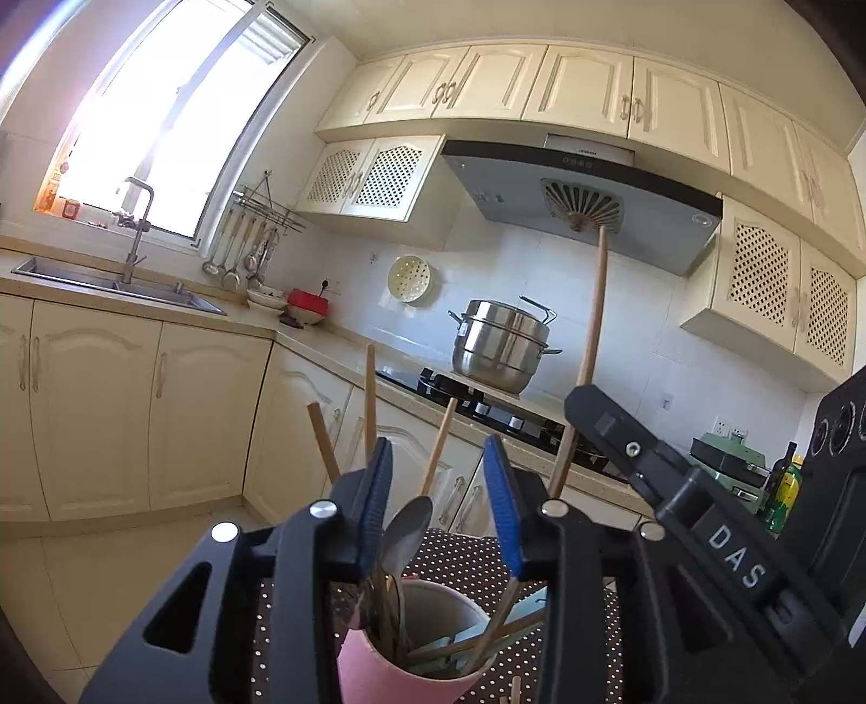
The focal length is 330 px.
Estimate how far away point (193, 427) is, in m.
0.877
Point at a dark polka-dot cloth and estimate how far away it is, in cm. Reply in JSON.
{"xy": [464, 563], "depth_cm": 36.9}
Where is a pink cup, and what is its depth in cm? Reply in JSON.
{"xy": [437, 612], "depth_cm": 17.1}
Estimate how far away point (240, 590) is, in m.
0.052
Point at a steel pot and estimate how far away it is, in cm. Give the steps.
Location: (500, 343)
Opposite edges: (453, 349), (545, 343)
Apparent span = sqrt((545 - 453)^2 + (349 - 343)^2) = 92 px
Real span: about 29.0 cm
Depth = focal length * real span / apparent span = 330 * 29.0 / 92 = 104.0 cm
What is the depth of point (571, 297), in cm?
123.9
